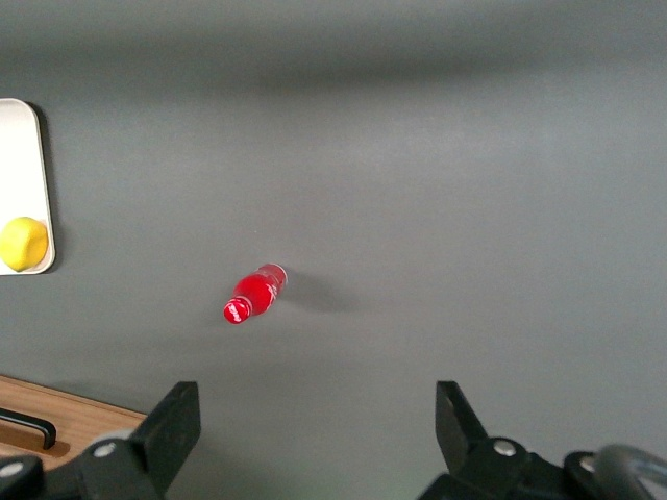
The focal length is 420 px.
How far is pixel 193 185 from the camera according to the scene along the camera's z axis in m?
0.629

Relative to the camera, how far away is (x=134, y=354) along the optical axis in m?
0.673

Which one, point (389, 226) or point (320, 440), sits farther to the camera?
point (320, 440)

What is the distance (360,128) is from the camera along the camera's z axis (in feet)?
2.006

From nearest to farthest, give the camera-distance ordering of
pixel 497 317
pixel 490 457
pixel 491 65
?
1. pixel 490 457
2. pixel 491 65
3. pixel 497 317

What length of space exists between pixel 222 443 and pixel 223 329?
0.652 ft

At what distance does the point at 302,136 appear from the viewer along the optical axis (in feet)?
2.020

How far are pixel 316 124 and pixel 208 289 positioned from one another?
30.4 centimetres

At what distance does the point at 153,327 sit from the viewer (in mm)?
665

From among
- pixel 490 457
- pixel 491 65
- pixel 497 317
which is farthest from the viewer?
pixel 497 317

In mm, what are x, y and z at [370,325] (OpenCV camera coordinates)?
(48, 124, 649)

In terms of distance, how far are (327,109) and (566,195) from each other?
1.226 ft

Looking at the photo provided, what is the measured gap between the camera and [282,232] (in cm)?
63.6

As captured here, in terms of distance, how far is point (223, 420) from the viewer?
0.684m

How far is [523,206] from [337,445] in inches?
18.97

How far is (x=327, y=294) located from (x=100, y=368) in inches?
15.46

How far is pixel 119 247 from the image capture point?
648 mm

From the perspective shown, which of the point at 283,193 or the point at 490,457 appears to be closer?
the point at 490,457

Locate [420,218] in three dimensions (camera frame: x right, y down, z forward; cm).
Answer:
(12.2, -4.3, 62.5)

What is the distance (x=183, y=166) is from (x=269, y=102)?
0.527ft

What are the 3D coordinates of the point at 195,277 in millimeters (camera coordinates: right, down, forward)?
(-227, 48, 649)

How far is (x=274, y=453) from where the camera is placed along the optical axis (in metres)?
0.692
